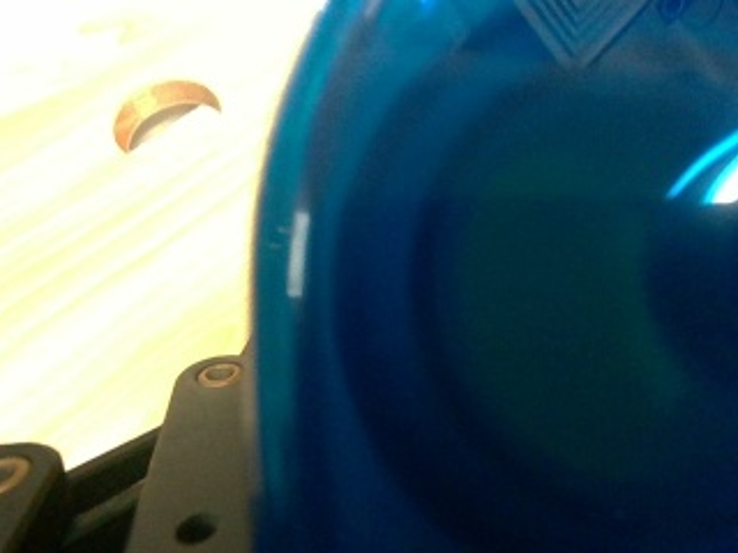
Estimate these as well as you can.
1. Depth of pixel (x=174, y=256) from the viewer?
A. 0.139m
B. 0.312m
C. 0.209m
C.
2. Nearer to camera: pixel (x=31, y=28), or pixel (x=17, y=379)?
A. pixel (x=31, y=28)
B. pixel (x=17, y=379)
B.
3. Estimate the camera's range to pixel (x=61, y=332).
A. 0.095m
B. 0.197m
B.
4. I want to know how far pixel (x=146, y=180) is from pixel (x=192, y=111).
A. 0.044m
B. 0.021m
A.
5. Estimate the camera's range to pixel (x=3, y=169).
A. 0.230m
B. 0.344m
C. 0.514m
A.
6. What is the distance between the camera and pixel (x=146, y=180)?
A. 0.225m
B. 0.108m
C. 0.156m
D. 0.324m
A.
